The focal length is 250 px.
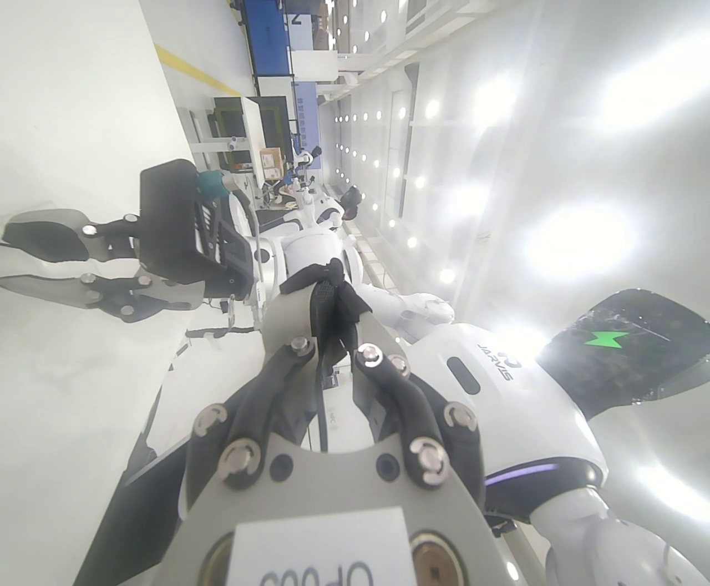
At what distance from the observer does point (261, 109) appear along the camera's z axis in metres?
2.832

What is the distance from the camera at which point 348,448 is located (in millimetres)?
367

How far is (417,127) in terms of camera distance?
5057mm

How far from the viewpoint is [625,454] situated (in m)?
2.451

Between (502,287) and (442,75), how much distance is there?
376.4 cm

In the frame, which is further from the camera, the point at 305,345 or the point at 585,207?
the point at 585,207

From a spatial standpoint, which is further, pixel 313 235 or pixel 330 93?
pixel 330 93

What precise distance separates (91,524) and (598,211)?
161.01 inches

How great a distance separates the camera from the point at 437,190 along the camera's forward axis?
16.025 feet

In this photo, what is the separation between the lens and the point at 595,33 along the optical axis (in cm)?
246.2

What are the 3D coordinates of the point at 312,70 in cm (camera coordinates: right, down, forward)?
(-65.5, -488.3, 547.8)

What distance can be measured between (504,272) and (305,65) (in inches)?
232.48

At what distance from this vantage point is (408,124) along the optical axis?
530.3 centimetres

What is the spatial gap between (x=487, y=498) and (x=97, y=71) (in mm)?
813

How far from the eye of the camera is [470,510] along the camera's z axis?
0.178 ft

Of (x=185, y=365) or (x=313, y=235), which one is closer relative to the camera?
(x=313, y=235)

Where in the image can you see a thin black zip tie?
(321, 399)

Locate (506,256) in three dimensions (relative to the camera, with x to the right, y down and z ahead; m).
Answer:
(2.560, -0.546, 3.842)
